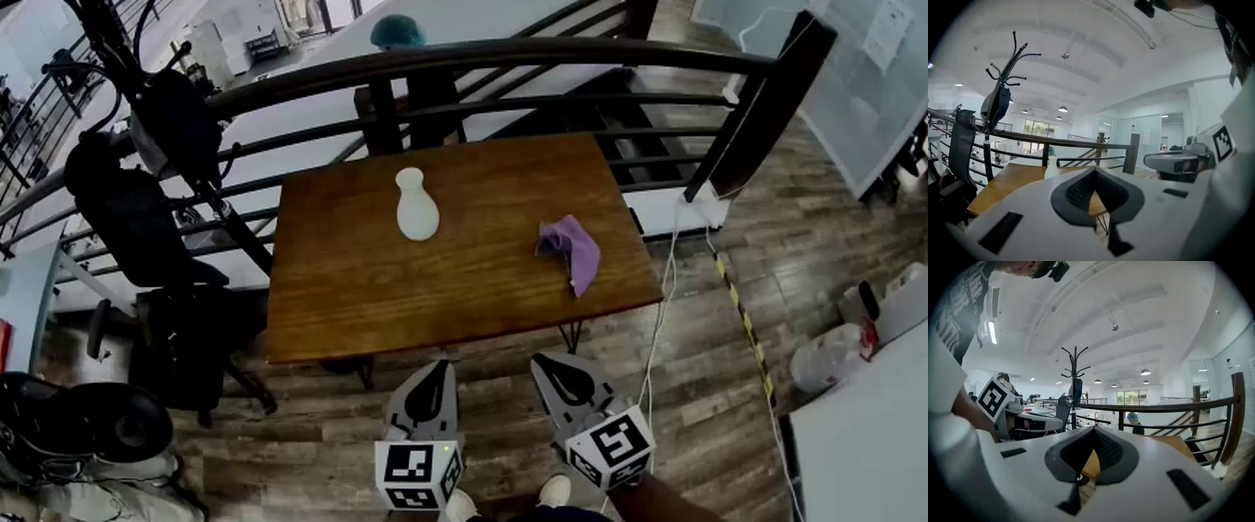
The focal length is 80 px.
Along the camera's viewing axis, the spot at pixel (1083, 79) is 3.27m out.
The range from the camera to the spot at pixel (1047, 110) is 5.26m.
Seen from the camera, the spot at pixel (1150, 102) lies at a depth of 2.86m.
Relative to the camera, the spot at pixel (1071, 69) sits at a depth of 2.74m.
